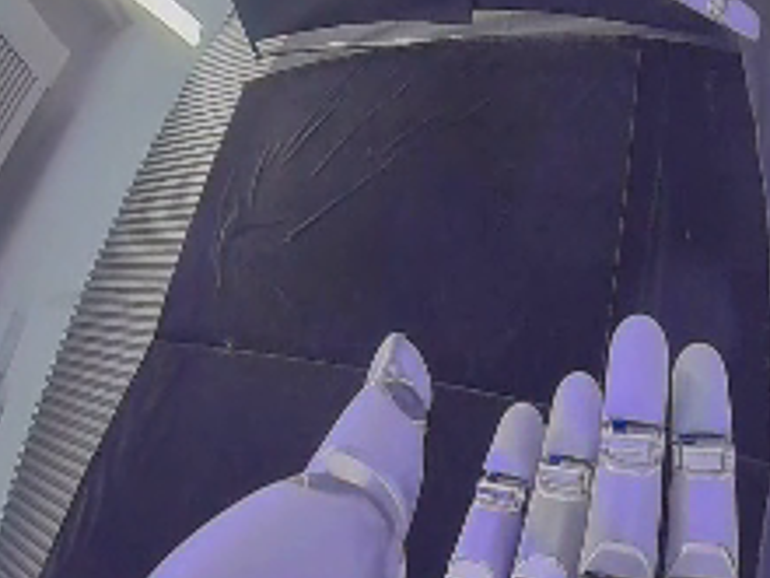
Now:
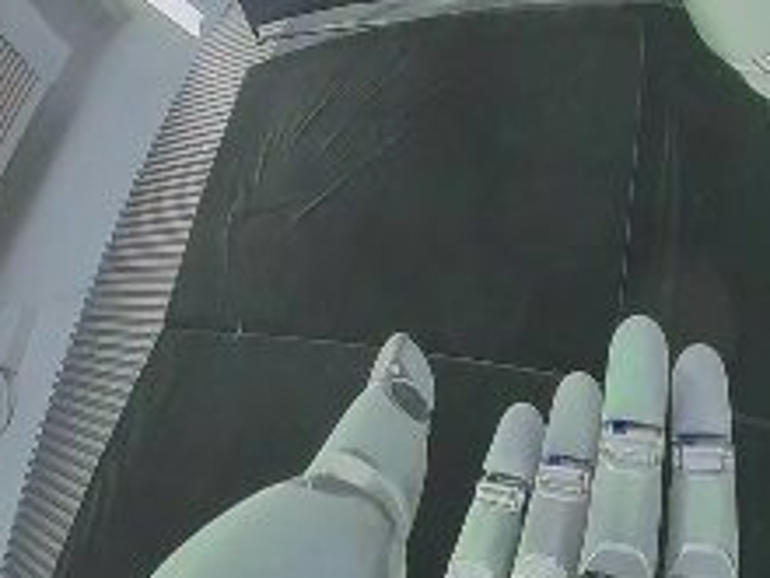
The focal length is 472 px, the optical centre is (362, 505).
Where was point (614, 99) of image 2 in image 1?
[607, 130]
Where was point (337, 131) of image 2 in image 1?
[333, 150]
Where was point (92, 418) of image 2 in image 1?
[80, 425]
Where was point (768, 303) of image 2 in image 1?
[754, 336]
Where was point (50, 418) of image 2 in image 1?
[38, 424]
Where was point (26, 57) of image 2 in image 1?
[24, 58]
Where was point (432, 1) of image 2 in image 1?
[430, 25]
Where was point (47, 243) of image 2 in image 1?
[40, 246]
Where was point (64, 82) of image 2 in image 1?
[62, 85]
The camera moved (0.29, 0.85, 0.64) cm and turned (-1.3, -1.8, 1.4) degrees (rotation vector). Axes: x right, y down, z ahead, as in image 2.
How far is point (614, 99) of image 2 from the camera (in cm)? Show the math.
Same point in image 1: (607, 130)
Lens distortion: too large to triangulate
Depth ≈ 70.1 cm
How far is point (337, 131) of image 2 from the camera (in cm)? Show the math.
Same point in image 1: (333, 150)
Lens distortion: too large to triangulate
Depth ≈ 95.6 cm
